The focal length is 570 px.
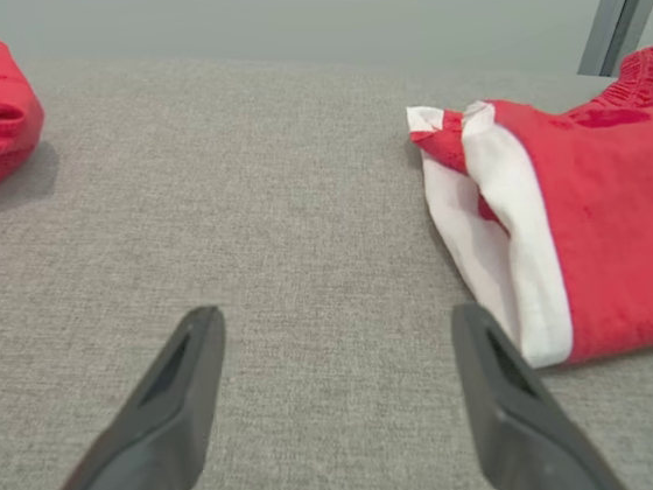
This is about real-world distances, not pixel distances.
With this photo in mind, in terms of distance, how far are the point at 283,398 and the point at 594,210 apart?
11.6cm

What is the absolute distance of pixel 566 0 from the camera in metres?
0.644

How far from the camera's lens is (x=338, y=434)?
16.2 centimetres

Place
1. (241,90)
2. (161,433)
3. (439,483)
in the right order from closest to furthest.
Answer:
(161,433) < (439,483) < (241,90)

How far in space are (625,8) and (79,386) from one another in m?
0.711

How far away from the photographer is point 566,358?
0.553 ft

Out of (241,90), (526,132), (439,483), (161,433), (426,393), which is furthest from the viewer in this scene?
(241,90)

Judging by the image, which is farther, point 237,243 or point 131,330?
point 237,243

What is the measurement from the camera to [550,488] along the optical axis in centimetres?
6.6

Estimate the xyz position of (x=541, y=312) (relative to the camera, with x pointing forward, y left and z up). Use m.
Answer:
(0.167, -0.064, -0.020)

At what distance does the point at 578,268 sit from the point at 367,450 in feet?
0.280

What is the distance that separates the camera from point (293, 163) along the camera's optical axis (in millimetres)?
273

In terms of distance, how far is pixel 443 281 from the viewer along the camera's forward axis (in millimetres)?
209

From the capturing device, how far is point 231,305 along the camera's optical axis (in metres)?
0.199

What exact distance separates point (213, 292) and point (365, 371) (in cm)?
6.2

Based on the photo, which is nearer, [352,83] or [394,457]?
[394,457]

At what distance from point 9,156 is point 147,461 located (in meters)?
0.217

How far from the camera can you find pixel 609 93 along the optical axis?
0.310 m

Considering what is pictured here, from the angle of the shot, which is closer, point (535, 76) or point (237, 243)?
point (237, 243)

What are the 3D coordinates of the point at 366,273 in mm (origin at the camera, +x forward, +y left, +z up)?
(212, -15, -10)

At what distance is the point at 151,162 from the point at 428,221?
13.2cm

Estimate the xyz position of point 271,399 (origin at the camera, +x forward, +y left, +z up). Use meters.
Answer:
(0.170, 0.017, -0.046)

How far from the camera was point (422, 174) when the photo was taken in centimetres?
26.7
